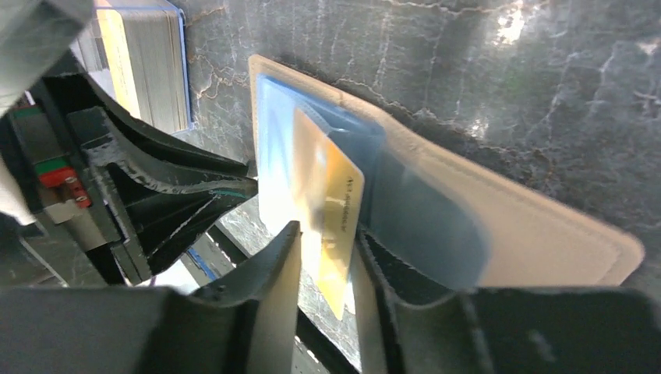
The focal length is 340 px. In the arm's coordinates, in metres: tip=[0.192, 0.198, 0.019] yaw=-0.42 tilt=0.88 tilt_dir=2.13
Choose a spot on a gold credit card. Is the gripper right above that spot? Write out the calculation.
Gold credit card: pixel (329, 179)
Going straight down, the gripper lands at: (326, 226)
Error right in the picture ~ 0.009 m
Error up in the picture ~ 0.028 m
Picture right, in the arm's axes = (cos(yaw), sin(yaw)) = (cos(-0.42), sin(-0.42)) = (0.913, -0.408)
Picture up, in the arm's axes = (-sin(yaw), cos(yaw)) = (0.408, 0.913)
Move = error right * picture right + error up * picture up = 0.009 * (0.913, -0.408) + 0.028 * (0.408, 0.913) = (0.020, 0.022) m
Target = tip + move = (0.192, 0.198) + (0.020, 0.022) = (0.212, 0.220) m
Length of the move = sqrt(0.020**2 + 0.022**2) = 0.030 m
Lined up (within 0.02 m)? 0.030 >= 0.02, so no
